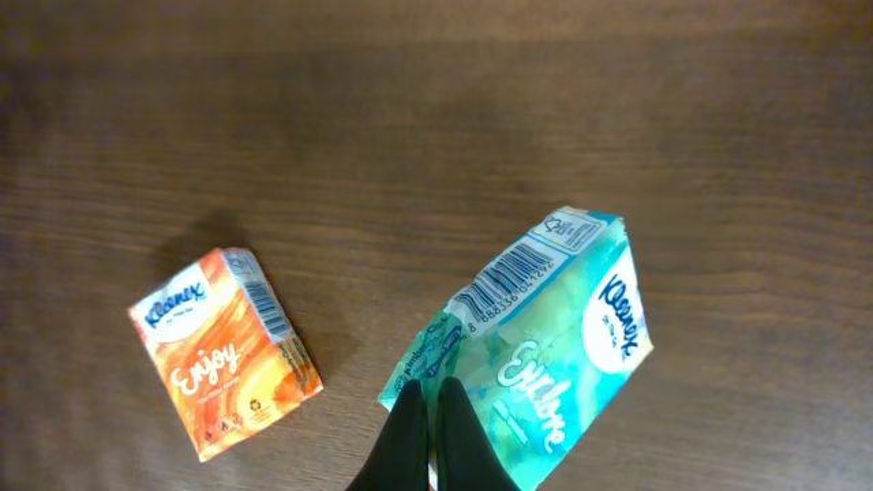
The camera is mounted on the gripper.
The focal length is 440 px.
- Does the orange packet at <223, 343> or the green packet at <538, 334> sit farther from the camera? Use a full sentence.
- Looking at the orange packet at <223, 343> and the green packet at <538, 334>, the one further back is the orange packet.
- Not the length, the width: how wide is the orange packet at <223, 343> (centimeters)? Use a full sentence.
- The breadth of the orange packet at <223, 343> is about 5.6 cm.
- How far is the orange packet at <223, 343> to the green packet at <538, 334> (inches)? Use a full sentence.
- Taking depth into account, the orange packet at <223, 343> and the green packet at <538, 334> are 5.4 in apart.
